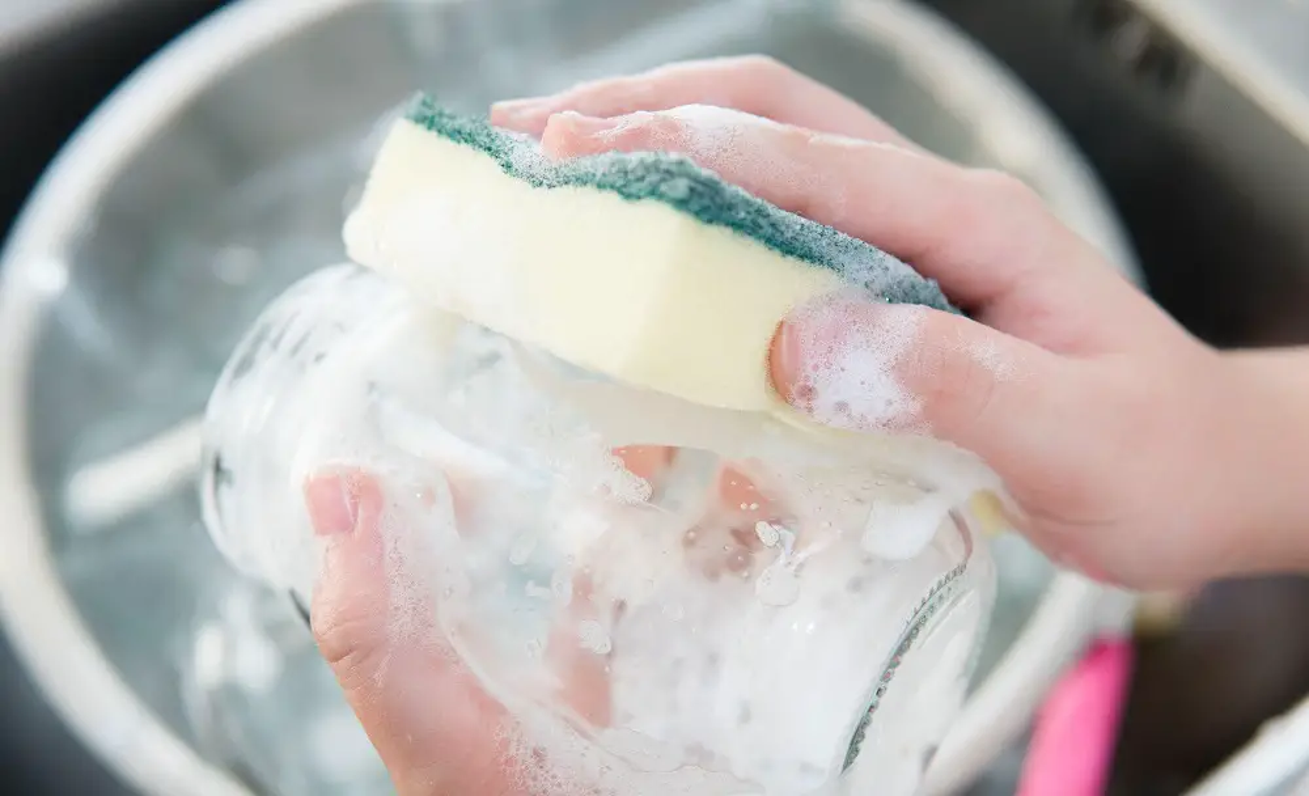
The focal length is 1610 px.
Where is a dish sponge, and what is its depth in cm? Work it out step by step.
Pixel: (606, 253)
Edge pixels: (365, 195), (947, 305)
Span in the image = sqrt((947 - 365)**2 + (305 - 195)**2) = 592 px
True span ~ 10.3 cm
Depth = focal length * true span / span in the image = 1610 * 10.3 / 592 = 28.0 cm
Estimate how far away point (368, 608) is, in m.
0.30
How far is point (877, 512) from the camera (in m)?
0.32
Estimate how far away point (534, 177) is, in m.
0.28
